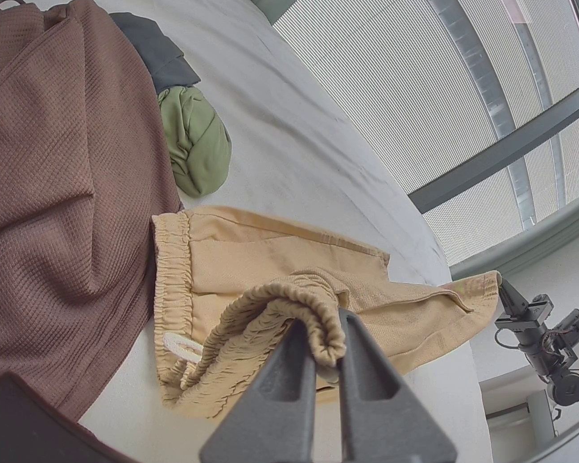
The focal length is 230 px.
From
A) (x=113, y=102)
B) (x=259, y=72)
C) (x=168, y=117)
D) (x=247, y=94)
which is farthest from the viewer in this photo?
(x=259, y=72)

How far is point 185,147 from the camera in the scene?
224 millimetres

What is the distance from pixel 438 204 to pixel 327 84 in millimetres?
1007

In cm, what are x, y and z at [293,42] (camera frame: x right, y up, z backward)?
(-0.4, 89.7, -88.3)

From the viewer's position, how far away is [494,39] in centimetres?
58.8

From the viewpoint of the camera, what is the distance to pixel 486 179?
108.6 centimetres

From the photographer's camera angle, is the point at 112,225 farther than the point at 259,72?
No

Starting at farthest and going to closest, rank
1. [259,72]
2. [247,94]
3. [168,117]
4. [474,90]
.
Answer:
[474,90] → [259,72] → [247,94] → [168,117]

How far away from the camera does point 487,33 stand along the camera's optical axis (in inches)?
22.90

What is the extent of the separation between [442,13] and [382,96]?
0.52 m

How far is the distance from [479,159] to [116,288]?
1.62 metres

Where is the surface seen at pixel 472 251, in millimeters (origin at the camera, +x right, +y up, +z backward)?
(1423, -210, -1497)

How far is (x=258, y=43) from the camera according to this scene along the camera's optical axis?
0.55 metres

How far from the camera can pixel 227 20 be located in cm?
46.0

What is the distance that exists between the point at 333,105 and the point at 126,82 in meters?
0.90

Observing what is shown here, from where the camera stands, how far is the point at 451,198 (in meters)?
1.23

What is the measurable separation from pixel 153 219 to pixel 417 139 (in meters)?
1.35

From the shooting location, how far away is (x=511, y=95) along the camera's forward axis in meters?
0.74

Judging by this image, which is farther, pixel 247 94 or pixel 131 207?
pixel 247 94

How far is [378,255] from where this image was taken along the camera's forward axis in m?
0.49

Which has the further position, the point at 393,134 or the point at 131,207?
the point at 393,134

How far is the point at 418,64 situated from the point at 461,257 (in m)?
1.50

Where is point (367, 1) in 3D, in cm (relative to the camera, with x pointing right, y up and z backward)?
(31.9, 101.1, -66.9)
